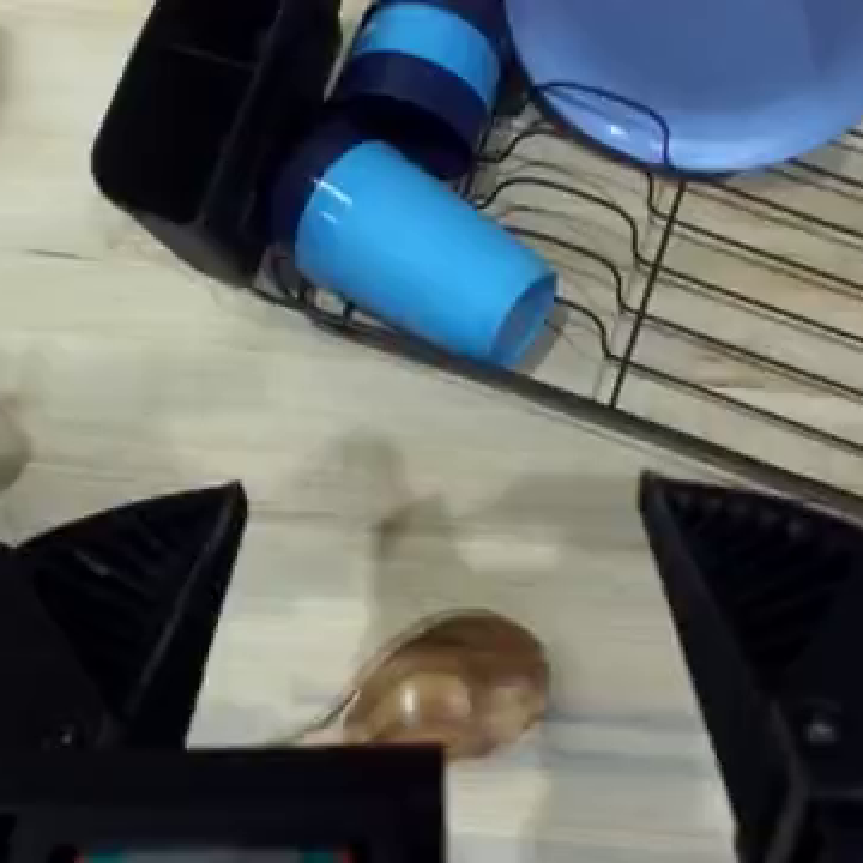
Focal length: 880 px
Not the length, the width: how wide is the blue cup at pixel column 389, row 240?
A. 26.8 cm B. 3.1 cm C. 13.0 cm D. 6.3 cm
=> D.
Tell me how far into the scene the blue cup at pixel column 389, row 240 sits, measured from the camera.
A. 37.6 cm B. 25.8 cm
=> A.
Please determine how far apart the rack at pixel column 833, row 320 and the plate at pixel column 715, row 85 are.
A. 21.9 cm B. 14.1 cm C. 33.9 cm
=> B.
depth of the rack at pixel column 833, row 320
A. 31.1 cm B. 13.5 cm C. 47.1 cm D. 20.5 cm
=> C.
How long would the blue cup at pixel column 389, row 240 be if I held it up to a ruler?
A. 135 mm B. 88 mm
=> A.
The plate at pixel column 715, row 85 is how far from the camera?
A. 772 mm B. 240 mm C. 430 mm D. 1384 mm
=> C.
